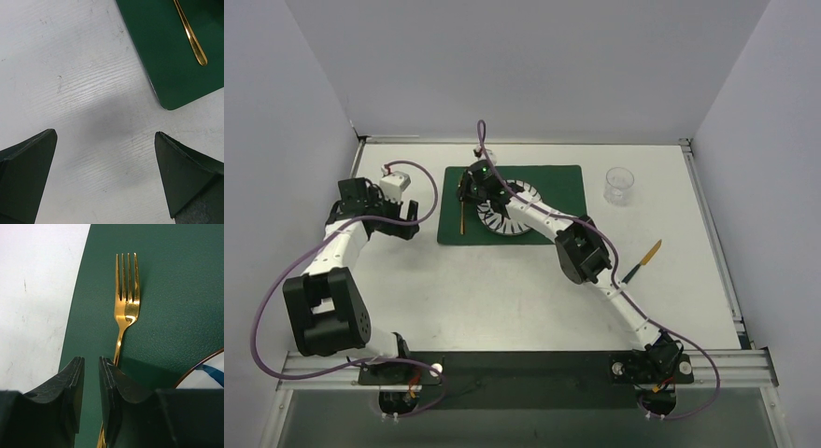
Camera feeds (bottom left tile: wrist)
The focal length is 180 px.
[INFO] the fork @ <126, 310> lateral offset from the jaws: Right 0.033 m.
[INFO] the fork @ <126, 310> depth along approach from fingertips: 0.039 m.
